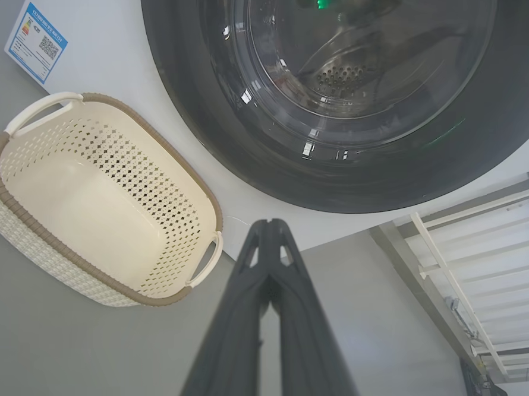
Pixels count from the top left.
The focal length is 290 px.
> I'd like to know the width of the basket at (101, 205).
28.5 cm
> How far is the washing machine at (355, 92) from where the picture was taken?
39.5 cm
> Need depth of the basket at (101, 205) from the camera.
48.1 cm
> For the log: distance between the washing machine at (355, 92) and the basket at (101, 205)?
43.8 cm
